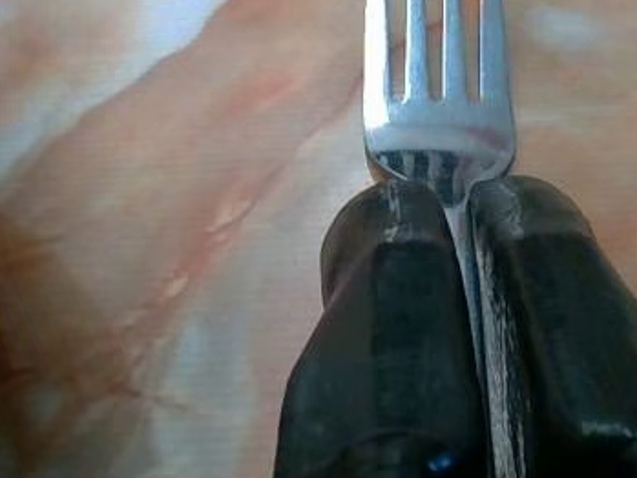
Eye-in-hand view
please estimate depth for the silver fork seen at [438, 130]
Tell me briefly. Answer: Somewhere near 11.7 centimeters.
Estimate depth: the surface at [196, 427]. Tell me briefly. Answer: It's about 9.6 centimeters away.
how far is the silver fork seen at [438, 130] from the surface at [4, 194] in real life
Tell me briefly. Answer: Just about 7.0 centimeters.
